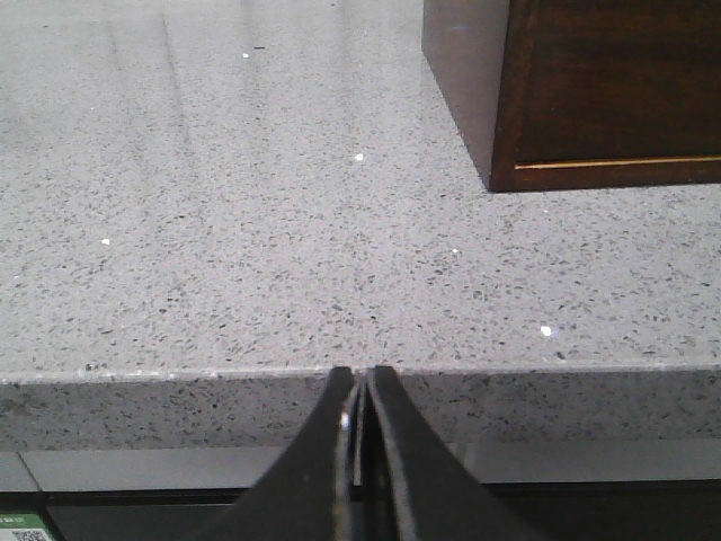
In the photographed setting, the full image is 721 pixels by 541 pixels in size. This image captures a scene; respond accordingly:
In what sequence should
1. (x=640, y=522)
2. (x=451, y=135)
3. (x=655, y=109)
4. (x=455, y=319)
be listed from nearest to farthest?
(x=455, y=319)
(x=640, y=522)
(x=655, y=109)
(x=451, y=135)

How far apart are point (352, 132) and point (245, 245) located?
12.7 cm

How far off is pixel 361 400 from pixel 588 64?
0.650 ft

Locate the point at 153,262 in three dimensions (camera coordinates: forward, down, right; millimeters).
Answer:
(239, 6, -89)

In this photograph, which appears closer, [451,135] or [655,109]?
[655,109]

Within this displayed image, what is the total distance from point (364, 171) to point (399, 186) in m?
0.025

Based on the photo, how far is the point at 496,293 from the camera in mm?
212

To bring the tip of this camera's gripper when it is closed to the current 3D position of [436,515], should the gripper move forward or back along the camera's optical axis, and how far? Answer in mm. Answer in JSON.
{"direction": "back", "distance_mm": 51}

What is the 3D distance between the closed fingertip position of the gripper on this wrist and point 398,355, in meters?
0.073

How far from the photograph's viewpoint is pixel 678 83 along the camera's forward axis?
242mm

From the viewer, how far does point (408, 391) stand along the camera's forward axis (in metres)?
0.186

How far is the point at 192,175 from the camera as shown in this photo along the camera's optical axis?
11.94 inches

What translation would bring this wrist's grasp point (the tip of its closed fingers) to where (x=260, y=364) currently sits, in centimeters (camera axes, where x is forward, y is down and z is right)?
(7.2, 0.6, -3.4)

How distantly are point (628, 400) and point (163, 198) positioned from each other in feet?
0.740

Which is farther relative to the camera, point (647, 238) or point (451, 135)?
point (451, 135)

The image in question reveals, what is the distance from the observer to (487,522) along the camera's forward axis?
0.209 feet

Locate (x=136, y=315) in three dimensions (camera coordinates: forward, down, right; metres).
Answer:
(0.212, 0.025, -0.085)

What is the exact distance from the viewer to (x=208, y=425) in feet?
0.645

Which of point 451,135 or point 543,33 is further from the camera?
point 451,135

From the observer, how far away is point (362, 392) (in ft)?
0.342

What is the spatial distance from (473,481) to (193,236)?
20.6cm

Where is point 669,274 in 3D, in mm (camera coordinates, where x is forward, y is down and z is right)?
(216, 10, 119)

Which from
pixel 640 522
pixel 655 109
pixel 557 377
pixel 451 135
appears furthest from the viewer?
pixel 451 135

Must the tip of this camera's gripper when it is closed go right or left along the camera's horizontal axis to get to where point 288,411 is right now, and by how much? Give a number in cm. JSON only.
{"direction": "left", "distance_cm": 2.4}

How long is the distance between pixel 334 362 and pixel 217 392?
40mm

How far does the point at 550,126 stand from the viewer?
0.830 ft

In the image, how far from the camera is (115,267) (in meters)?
0.237
